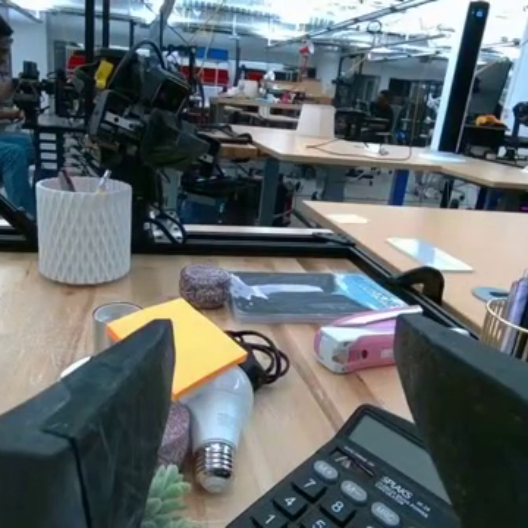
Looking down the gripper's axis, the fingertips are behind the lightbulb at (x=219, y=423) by 16 centimeters.
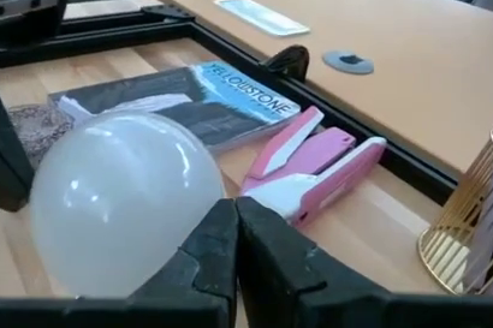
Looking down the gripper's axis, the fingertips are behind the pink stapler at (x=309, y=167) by 18 centimeters.
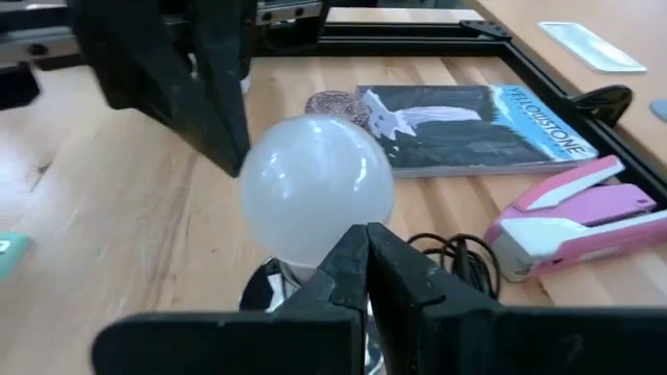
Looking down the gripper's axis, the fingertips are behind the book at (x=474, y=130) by 25 centimeters.
